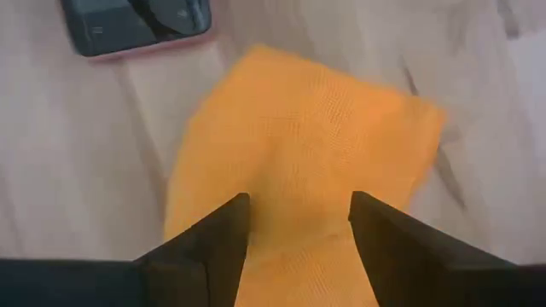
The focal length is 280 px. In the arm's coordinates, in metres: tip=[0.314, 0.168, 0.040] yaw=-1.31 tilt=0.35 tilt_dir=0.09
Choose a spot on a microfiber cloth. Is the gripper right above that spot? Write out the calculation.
Microfiber cloth: pixel (298, 162)
Where the gripper would land: (296, 196)
Gap right in the image ≈ 0.002 m
Gap up in the image ≈ 0.014 m
Image right, in the arm's axes = (cos(yaw), sin(yaw)) = (cos(-1.31), sin(-1.31)) = (0.258, -0.966)
Image up, in the arm's axes = (-sin(yaw), cos(yaw)) = (0.966, 0.258)
Move = gap right × image right + gap up × image up = 0.002 × (0.258, -0.966) + 0.014 × (0.966, 0.258) = (0.014, 0.002) m
New position = tip + move = (0.314, 0.168) + (0.014, 0.002) = (0.328, 0.170) m
Distance to move = √(0.014² + 0.002²) = 0.014 m
Lined up (within 0.02 m)? 0.014 < 0.02, so yes
